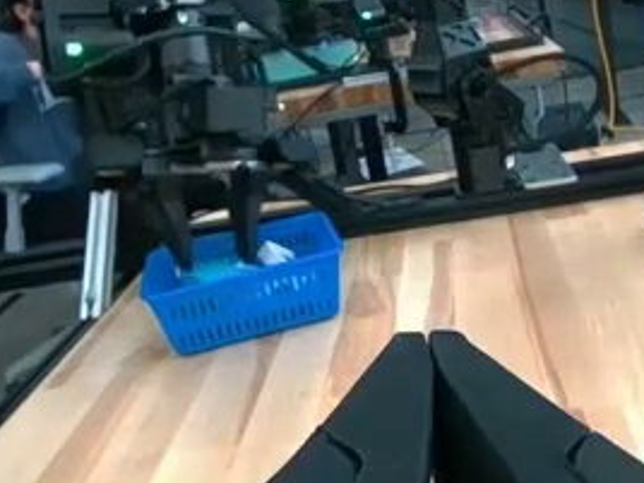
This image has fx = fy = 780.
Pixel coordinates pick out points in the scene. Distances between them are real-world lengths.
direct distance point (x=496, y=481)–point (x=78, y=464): 45.9 centimeters.
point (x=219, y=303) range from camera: 58.6 centimeters.
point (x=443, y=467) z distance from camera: 9.0 centimeters.
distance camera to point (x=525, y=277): 60.3 centimeters.
